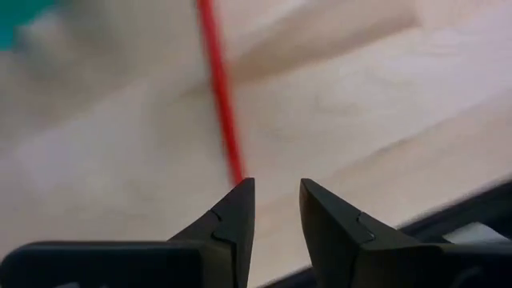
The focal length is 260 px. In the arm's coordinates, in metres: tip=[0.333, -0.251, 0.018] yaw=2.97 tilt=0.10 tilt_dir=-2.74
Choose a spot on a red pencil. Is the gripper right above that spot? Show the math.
Red pencil: pixel (220, 89)
Going straight down, the gripper lands at: (272, 165)
Offset right in the picture ≈ -0.025 m
Offset up in the picture ≈ 0.040 m
Picture right, in the arm's axes = (cos(yaw), sin(yaw)) = (cos(2.97), sin(2.97)) = (-0.985, 0.171)
Picture up, in the arm's axes = (-sin(yaw), cos(yaw)) = (-0.171, -0.985)
Move = offset right × picture right + offset up × picture up = -0.025 × (-0.985, 0.171) + 0.040 × (-0.171, -0.985) = (0.018, -0.044) m
Goal = tip + move = (0.333, -0.251) + (0.018, -0.044) = (0.351, -0.295) m
Length of the move = √(0.018² + (-0.044)²) = 0.048 m
Lined up (within 0.02 m)? 0.048 ≥ 0.02, so no
